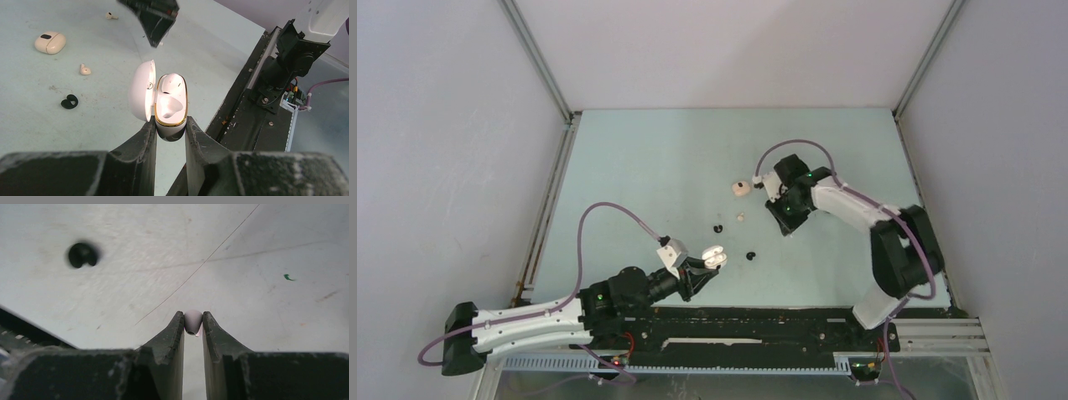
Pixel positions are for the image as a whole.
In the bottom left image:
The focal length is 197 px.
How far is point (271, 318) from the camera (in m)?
0.209
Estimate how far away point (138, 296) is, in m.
0.205
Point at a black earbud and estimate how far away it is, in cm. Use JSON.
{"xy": [82, 255], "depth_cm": 17.6}
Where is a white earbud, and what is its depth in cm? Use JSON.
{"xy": [193, 323], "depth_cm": 13.8}
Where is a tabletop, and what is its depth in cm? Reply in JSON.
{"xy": [255, 236], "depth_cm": 16.2}
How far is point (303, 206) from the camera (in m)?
0.147
